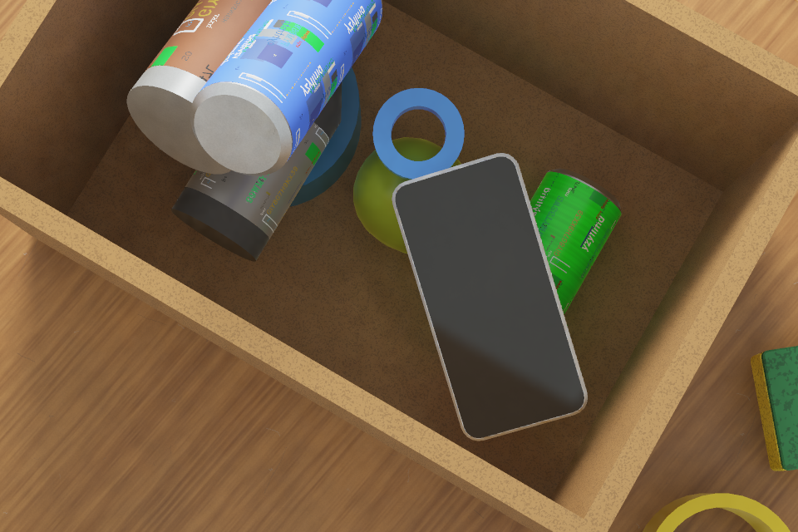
Find the distance between the can at pixel (280, 81) and the camera.
70.8 cm

Report the point-to-point distance between the point at (181, 4) and the can at pixel (280, 81).
26.3 cm

What depth would a depth sensor at the camera report for the phone at pixel (490, 297)?
86.1 cm

Estimate the camera's range to the point at (68, 331).
95.1 cm

Report the depth value at the point at (194, 320).
73.0 cm

